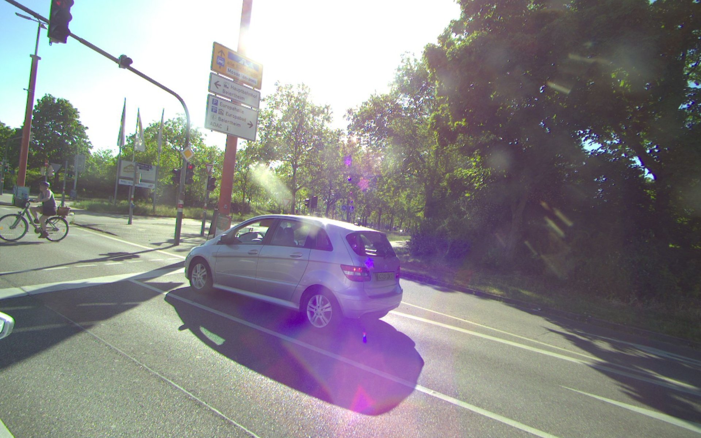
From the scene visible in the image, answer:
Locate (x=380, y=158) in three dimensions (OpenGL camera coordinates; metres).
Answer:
(2.64, 6.28, -33.66)

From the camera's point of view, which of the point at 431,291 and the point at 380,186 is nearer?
the point at 431,291

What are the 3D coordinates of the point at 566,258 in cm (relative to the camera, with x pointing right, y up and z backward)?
(748, -100, -1260)

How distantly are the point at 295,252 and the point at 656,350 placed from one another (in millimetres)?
7188

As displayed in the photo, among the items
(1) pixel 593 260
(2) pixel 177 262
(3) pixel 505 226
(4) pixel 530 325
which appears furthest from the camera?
(3) pixel 505 226

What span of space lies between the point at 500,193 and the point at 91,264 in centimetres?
1218

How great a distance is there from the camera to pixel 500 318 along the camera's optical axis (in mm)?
8087

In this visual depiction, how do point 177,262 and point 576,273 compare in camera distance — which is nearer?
point 177,262

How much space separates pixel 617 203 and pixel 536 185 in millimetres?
6298

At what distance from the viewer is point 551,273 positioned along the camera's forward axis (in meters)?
12.2

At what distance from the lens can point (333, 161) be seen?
114ft

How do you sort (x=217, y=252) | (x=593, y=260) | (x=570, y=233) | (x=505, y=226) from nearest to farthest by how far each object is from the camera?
1. (x=217, y=252)
2. (x=593, y=260)
3. (x=570, y=233)
4. (x=505, y=226)

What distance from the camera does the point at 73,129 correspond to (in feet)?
174

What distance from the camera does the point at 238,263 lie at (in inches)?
236

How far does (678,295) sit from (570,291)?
270cm

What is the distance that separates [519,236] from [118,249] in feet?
44.5

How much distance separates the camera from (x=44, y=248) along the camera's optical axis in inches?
371

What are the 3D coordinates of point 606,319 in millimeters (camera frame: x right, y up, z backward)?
(6325, -2165, -8934)

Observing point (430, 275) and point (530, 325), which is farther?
point (430, 275)

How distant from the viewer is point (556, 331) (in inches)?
299

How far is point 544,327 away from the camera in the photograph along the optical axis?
773 cm

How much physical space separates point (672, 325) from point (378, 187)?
2324 cm

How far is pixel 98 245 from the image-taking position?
11355 millimetres
